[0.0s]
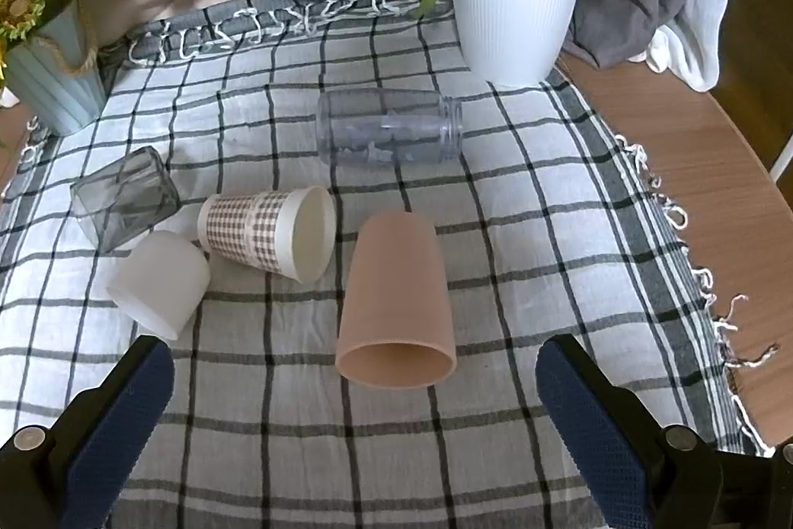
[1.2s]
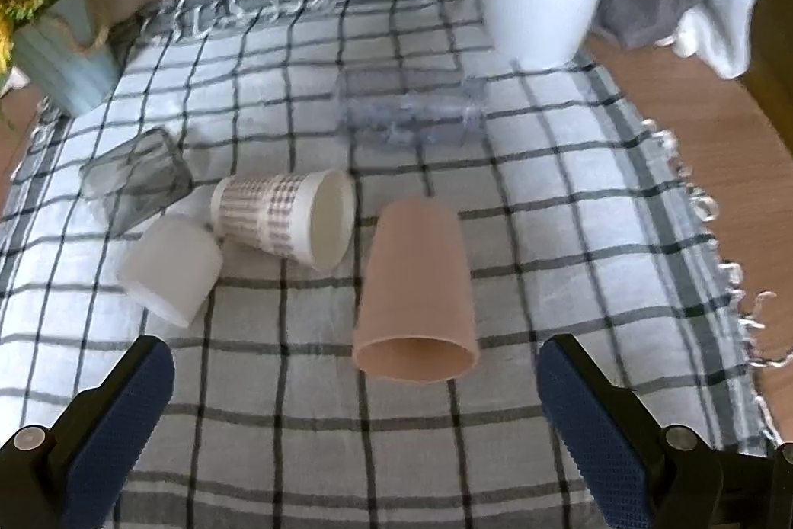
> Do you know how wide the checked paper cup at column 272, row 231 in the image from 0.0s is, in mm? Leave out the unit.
58
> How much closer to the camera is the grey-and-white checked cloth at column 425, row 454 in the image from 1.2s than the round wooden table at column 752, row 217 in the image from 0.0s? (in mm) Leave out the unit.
79
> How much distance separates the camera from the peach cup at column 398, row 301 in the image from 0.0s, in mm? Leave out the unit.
271
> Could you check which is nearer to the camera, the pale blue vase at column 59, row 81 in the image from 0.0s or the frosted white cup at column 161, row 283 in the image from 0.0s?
frosted white cup
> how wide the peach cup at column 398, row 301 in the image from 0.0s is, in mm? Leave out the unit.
65
